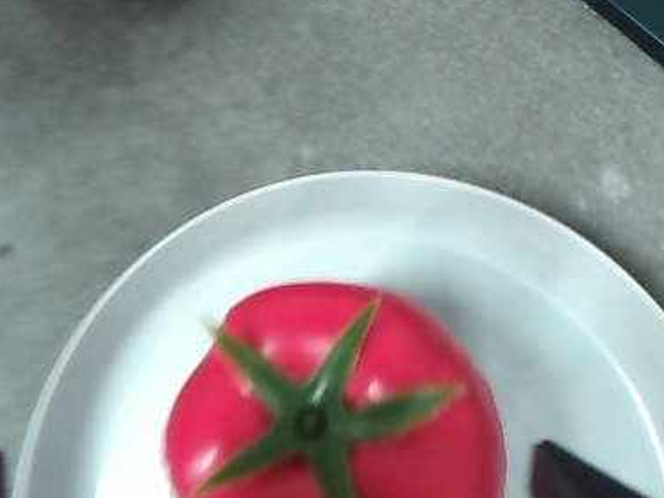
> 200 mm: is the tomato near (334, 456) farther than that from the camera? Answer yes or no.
No.
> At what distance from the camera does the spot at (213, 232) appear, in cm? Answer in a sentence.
The distance from the camera to the spot at (213, 232) is 23.1 cm.
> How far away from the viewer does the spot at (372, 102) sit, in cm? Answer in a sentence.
Looking through the camera, the spot at (372, 102) is about 25.1 cm away.
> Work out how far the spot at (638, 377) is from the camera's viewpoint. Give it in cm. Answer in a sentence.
From where the picture was taken, the spot at (638, 377) is about 21.3 cm away.
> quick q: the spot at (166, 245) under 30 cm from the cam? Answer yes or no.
Yes.
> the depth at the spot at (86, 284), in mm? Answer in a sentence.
From the lens, the spot at (86, 284) is about 250 mm away.
